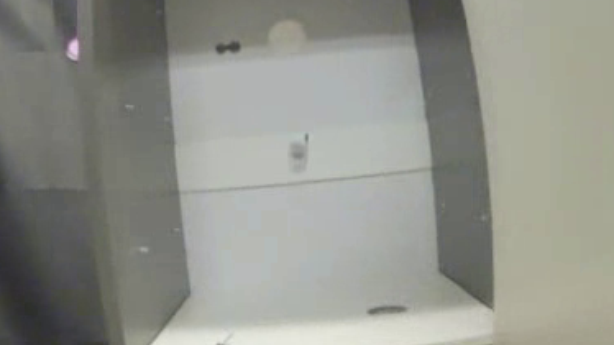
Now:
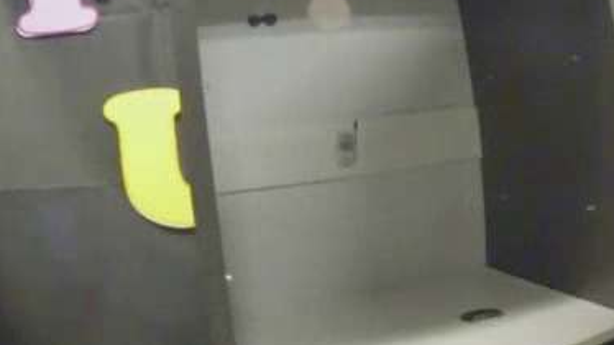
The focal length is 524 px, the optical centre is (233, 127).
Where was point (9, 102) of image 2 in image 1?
[56, 116]
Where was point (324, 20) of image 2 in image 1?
[282, 46]
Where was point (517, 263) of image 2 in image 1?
[454, 266]
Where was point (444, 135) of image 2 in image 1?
[393, 146]
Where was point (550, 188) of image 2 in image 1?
[466, 196]
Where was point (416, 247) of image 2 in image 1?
[365, 247]
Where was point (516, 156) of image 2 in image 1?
[448, 166]
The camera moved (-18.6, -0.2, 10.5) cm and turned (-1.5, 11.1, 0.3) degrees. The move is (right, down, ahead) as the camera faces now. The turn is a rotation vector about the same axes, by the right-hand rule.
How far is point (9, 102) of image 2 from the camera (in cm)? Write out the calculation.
Same point in image 1: (56, 116)
Lens distortion: too large to triangulate
Depth by eye ≈ 95.4 cm
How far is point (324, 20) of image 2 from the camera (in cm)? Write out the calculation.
Same point in image 1: (282, 46)
Lens distortion: too large to triangulate
Depth by eye ≈ 63.4 cm
